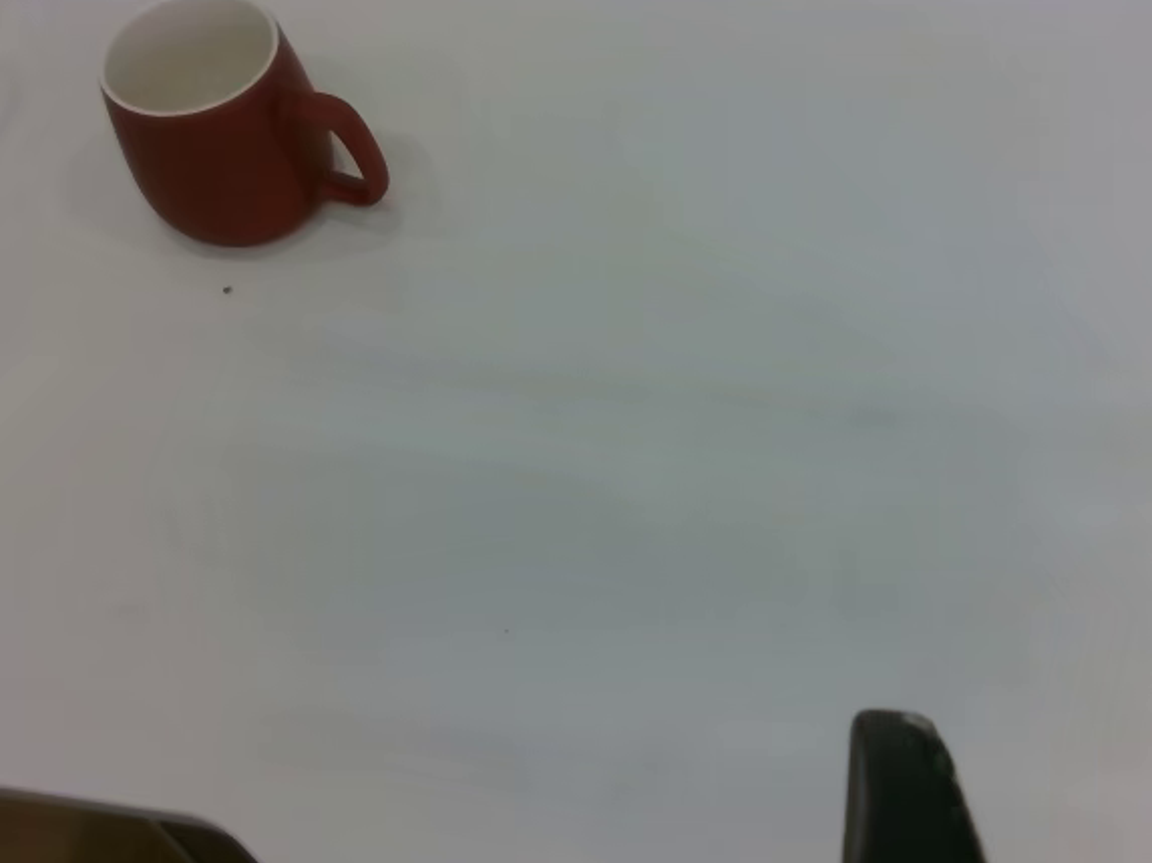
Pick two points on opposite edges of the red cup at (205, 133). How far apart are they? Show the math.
True size ≈ 9.4 cm
Edges: (131, 171), (309, 82)
Apparent size = √((309 - 131)² + (171 - 82)²) = 199 px
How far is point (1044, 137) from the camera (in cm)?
62.2
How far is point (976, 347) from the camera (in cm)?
56.2
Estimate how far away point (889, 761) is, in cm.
11.1
